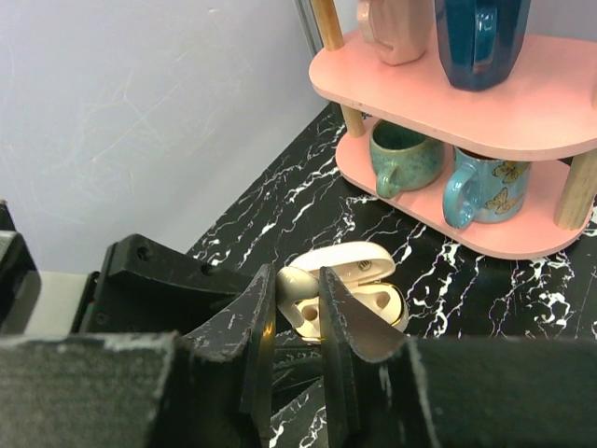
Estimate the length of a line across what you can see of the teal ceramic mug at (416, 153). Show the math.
Actual size ≈ 9.8 cm
Edge pixels: (371, 161), (443, 149)
Size in pixels = √((443 − 371)² + (161 − 149)²) = 73 px
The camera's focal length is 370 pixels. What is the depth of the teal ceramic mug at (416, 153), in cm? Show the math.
Depth = focal length × actual size / size in pixels = 370 × 9.8 / 73 = 49.7 cm
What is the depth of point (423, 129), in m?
0.388
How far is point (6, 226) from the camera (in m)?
0.130
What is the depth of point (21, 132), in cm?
46.6
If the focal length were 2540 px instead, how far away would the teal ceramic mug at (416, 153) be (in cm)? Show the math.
Depth = focal length × actual size / size in pixels = 2540 × 9.8 / 73 = 341.0 cm
